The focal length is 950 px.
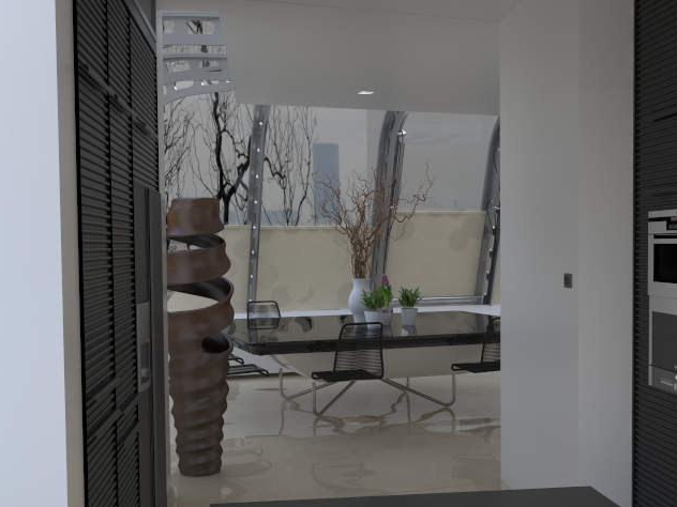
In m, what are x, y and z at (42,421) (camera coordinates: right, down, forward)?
(-0.87, 0.50, 2.81)

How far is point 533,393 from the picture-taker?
5.26 m

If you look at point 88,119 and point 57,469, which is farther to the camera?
point 88,119

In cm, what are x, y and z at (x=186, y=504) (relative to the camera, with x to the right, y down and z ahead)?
(-89, 147, 555)

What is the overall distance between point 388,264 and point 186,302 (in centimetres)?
248

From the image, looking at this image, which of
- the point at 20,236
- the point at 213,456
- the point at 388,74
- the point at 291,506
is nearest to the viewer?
the point at 291,506

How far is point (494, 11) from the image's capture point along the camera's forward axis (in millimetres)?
5706

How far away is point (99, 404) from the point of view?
11.1 feet

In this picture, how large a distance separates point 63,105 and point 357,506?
4.85 ft

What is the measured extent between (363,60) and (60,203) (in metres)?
4.71

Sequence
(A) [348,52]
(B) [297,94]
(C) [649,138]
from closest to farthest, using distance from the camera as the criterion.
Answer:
(C) [649,138] → (A) [348,52] → (B) [297,94]

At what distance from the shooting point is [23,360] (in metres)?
2.80

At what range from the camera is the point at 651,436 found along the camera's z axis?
170 inches

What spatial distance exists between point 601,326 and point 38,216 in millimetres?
2783

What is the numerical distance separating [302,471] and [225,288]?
133 cm

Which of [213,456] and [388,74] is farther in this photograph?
[388,74]

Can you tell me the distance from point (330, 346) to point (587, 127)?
11.9 ft

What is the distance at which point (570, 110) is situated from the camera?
4.62 m

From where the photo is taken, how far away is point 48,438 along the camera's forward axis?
2.81 m

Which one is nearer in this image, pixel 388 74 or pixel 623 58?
pixel 623 58

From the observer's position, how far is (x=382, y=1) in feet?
18.0

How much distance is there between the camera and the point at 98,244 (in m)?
3.42

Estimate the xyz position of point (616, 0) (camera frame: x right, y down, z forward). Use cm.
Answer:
(132, -121, 452)
